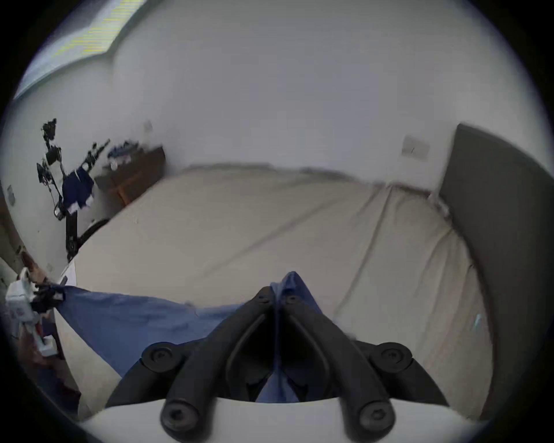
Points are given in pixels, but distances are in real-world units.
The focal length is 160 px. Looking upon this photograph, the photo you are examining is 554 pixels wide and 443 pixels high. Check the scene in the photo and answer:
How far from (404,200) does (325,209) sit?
473 mm

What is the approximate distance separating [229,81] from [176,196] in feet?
2.585

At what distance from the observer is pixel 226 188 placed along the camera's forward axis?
85.0cm

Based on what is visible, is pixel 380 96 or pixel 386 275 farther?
pixel 380 96

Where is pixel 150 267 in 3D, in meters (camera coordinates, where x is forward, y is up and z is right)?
(0.450, -0.159, -0.441)

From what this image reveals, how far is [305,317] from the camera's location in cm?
7.4

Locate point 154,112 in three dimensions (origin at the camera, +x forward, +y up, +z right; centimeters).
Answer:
(101.5, 101.9, -113.5)

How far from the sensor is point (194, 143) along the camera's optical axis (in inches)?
44.42

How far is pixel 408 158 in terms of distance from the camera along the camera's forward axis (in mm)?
695

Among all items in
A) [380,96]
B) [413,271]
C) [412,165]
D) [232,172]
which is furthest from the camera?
[232,172]

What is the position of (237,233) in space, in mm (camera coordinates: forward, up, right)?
(568, -40, -138)

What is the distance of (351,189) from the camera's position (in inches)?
30.48

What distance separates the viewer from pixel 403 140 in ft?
2.139

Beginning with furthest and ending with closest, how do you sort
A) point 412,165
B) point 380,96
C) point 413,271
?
point 412,165 → point 380,96 → point 413,271

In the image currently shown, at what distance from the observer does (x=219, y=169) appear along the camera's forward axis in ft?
3.601

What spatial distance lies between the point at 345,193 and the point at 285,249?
0.449 meters

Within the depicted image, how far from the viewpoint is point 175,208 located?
0.737m

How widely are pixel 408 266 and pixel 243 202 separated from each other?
2.259ft

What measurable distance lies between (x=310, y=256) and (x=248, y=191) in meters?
0.481

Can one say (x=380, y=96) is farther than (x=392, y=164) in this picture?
No

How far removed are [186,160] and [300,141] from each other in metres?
1.021

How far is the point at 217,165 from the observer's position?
116.7 centimetres

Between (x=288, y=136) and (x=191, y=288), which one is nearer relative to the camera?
(x=191, y=288)
